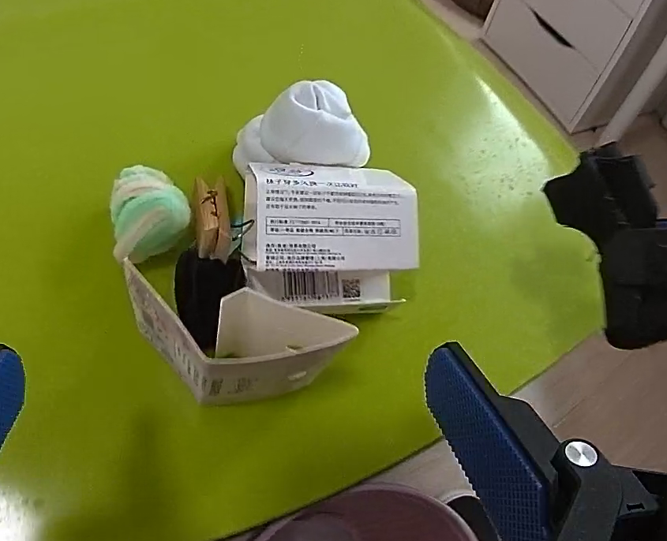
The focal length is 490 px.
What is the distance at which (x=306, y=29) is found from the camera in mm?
318

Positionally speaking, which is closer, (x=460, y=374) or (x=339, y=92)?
(x=460, y=374)

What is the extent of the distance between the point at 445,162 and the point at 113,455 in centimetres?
23.1

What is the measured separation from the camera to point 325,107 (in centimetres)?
19.2

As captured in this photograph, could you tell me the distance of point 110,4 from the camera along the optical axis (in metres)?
0.289

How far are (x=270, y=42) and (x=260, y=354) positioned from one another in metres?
0.241

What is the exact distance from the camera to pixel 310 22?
32.3 cm

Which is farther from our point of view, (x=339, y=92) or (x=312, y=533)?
(x=312, y=533)

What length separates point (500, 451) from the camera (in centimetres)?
8.5

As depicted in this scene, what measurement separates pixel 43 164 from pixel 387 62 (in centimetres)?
23.5

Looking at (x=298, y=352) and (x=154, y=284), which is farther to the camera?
(x=154, y=284)

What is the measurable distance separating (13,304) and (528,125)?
0.342 meters

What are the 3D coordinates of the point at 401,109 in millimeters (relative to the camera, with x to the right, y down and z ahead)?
(46, -100, 294)

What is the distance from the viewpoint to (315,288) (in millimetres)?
191

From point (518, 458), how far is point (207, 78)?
26.5 cm

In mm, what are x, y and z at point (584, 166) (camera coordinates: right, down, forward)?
(91, -33, 155)

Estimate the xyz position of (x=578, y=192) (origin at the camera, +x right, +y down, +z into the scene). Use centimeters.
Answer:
(9.1, -2.5, 15.9)

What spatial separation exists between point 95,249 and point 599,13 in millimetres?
1038

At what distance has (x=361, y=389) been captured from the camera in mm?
198

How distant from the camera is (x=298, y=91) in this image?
0.187m

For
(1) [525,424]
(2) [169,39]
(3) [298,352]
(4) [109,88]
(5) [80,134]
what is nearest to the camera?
(1) [525,424]

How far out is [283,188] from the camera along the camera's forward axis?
0.177 meters

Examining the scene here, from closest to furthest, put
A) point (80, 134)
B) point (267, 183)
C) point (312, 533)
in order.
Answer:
point (267, 183) → point (80, 134) → point (312, 533)
